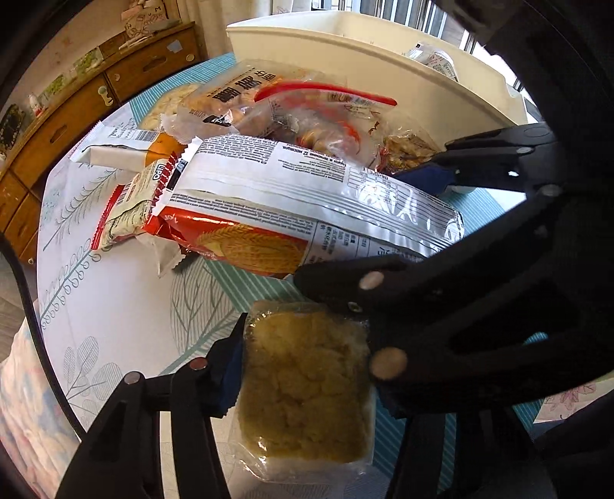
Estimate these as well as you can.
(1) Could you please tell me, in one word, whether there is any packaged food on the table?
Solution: Yes
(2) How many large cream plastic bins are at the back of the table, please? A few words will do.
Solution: One bin
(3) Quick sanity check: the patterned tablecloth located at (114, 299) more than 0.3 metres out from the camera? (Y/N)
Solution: N
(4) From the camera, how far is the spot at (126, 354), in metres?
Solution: roughly 0.114 metres
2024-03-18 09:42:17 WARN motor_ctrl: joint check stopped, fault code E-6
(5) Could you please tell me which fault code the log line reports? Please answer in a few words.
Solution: Fault code E-6
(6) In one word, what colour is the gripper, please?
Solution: Black
